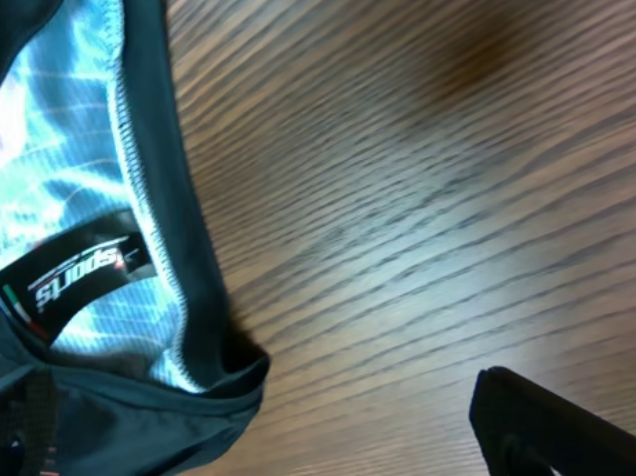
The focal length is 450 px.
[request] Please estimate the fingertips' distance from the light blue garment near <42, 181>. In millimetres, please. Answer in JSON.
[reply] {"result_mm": 102}
